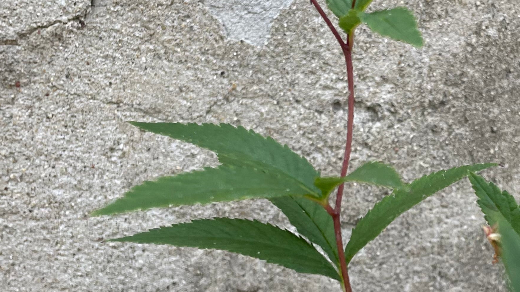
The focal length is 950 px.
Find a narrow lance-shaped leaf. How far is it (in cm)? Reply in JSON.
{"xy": [242, 241], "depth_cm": 27.9}
